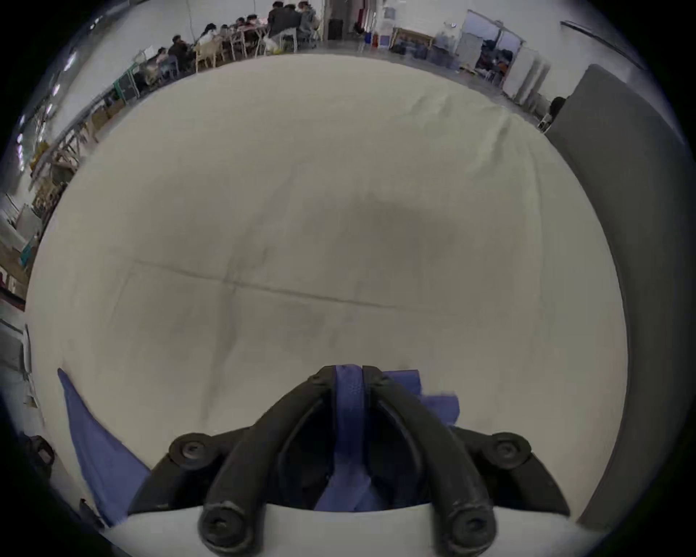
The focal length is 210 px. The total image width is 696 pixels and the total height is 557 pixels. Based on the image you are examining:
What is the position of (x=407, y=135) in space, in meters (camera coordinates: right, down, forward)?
(0.076, -0.184, 0.216)

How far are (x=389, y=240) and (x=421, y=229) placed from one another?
0.033 meters

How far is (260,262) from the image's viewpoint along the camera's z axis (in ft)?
0.575

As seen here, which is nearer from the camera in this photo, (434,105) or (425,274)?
(425,274)

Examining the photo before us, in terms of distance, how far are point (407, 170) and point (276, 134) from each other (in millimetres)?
162

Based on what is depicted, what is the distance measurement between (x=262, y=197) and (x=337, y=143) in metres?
0.103

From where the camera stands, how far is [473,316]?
0.548ft

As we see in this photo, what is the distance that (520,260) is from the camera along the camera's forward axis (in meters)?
0.177

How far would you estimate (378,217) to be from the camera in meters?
0.183

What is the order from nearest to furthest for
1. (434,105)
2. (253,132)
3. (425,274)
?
(425,274) → (253,132) → (434,105)

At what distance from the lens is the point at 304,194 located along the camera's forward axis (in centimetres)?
18.9

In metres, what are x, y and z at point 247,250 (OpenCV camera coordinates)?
(-0.095, -0.027, 0.178)

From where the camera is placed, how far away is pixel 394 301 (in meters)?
0.167

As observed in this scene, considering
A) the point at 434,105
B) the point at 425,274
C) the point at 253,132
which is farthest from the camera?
the point at 434,105

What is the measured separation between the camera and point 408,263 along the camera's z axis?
175 millimetres

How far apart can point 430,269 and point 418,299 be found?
0.097ft

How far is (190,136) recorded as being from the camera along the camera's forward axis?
0.205m

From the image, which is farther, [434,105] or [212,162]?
[434,105]

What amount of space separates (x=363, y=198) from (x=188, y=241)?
19.0 cm

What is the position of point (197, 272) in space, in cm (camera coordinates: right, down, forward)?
(-15.4, -0.6, 17.4)

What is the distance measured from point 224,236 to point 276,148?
115 millimetres

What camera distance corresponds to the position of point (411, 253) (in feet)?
0.578
